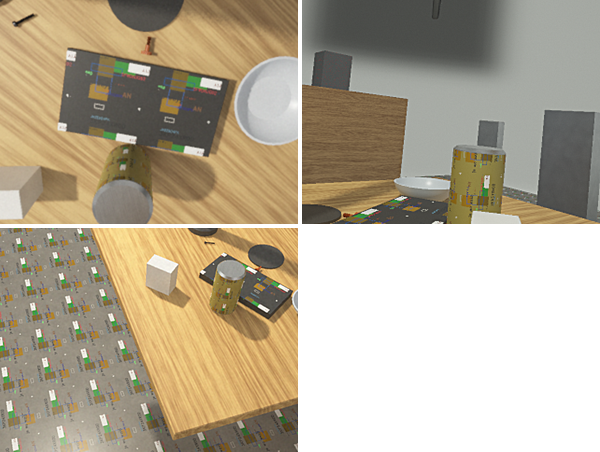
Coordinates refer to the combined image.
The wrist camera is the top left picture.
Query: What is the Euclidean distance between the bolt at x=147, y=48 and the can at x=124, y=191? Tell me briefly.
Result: It's about 18.4cm.
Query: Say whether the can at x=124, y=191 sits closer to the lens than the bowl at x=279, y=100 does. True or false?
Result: true
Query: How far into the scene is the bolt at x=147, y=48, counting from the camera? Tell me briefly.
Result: The bolt at x=147, y=48 sits about 37.1cm away.
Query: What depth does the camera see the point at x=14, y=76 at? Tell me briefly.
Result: Maybe 38.6cm.
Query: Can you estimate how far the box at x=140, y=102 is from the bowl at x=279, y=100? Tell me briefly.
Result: I'd say 19.4cm.
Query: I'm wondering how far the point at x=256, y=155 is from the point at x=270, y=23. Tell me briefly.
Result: About 18.4cm.
